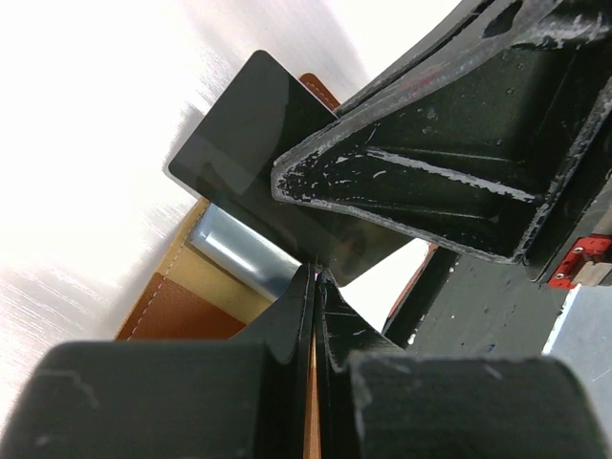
Q: depth from camera for the spot at pixel (284,344)
Measure in cm. Format: JSON
A: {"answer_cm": 8}
Q: How far does the spot at pixel (319,40) lie from the point of view of this shot (cm)? Format: JSON
A: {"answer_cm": 16}
Q: Tell me the distance from the camera to the spot at pixel (452,245). Measure in cm. Format: JSON
A: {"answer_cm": 11}
Q: Length of the straight line joining the spot at pixel (284,344) and the spot at pixel (319,40) (cm)? Format: JSON
A: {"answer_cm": 13}
